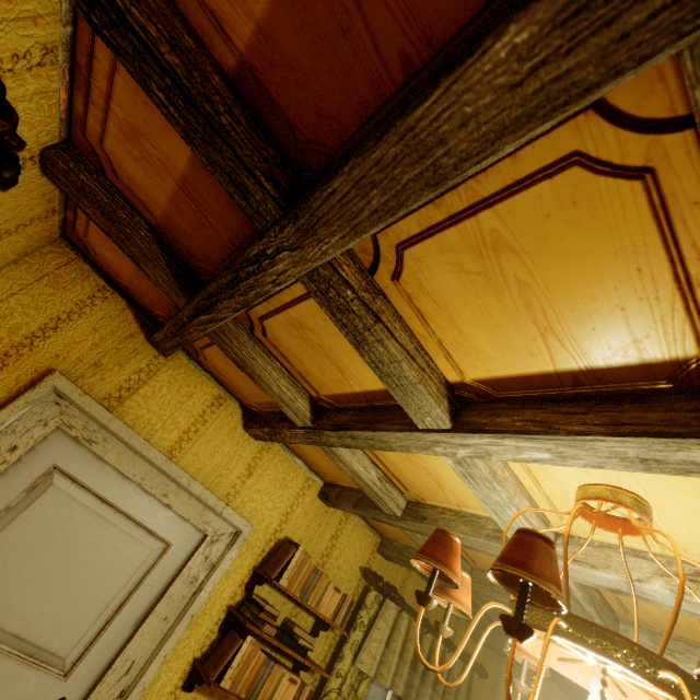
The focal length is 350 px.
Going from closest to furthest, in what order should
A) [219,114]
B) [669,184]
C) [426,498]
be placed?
[669,184] → [219,114] → [426,498]

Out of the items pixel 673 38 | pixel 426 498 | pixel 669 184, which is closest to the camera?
pixel 673 38

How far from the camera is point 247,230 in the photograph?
118 cm

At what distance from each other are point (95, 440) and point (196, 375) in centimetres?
65

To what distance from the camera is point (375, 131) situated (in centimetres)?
63

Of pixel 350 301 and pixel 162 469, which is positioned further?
pixel 162 469

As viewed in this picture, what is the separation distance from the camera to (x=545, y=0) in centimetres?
42

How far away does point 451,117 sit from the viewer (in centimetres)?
56

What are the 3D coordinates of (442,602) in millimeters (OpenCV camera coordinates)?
(353, 963, 1337)

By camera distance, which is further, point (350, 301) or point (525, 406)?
point (525, 406)

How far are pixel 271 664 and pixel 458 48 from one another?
296 cm

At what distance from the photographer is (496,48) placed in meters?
0.47

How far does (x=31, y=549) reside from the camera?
5.79ft

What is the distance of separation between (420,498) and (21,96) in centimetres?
237

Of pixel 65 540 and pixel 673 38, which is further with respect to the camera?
pixel 65 540

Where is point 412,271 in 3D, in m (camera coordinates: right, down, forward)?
(0.17, -0.21, 0.96)

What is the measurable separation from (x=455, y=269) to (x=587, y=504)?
1054 mm

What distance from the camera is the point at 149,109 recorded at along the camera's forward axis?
3.39ft

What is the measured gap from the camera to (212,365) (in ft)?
7.51

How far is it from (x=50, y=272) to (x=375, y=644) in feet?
10.9

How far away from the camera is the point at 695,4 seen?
14.7 inches

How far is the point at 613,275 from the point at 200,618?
8.92 feet

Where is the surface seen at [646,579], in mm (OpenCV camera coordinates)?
(1059, 817, 1248)
